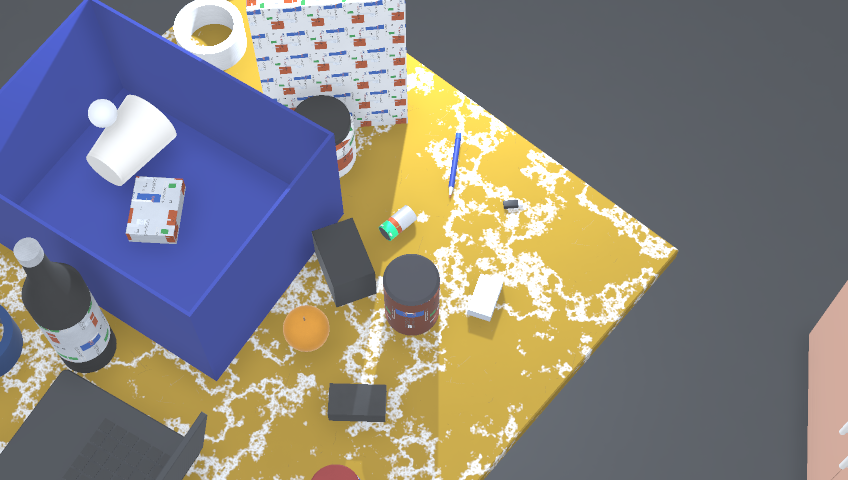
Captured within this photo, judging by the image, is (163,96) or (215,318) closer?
(215,318)

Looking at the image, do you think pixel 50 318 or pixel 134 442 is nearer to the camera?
pixel 50 318

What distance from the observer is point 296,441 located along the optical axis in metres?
1.677

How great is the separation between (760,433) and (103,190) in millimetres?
1398

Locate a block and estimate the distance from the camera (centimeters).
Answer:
(357, 402), 167.3 centimeters

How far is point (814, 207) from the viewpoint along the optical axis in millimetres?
2760

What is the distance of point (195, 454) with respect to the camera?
1.624 metres

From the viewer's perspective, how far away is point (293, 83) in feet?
5.808

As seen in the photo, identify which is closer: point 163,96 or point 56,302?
point 56,302

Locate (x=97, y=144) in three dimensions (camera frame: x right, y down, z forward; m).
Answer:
(-0.455, -0.133, 1.789)

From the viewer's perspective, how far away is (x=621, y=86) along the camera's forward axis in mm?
2897

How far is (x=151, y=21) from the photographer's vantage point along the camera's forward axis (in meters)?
2.976

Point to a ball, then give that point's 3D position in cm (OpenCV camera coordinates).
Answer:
(102, 113), at (-44.3, -17.4, 176.9)

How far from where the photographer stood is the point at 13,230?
1.690 m

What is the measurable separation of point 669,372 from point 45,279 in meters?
1.452

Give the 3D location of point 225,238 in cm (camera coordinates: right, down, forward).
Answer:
(-27.9, -0.2, 180.5)

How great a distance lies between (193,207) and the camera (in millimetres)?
1826

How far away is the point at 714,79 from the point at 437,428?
4.945 ft

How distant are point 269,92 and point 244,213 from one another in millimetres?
176
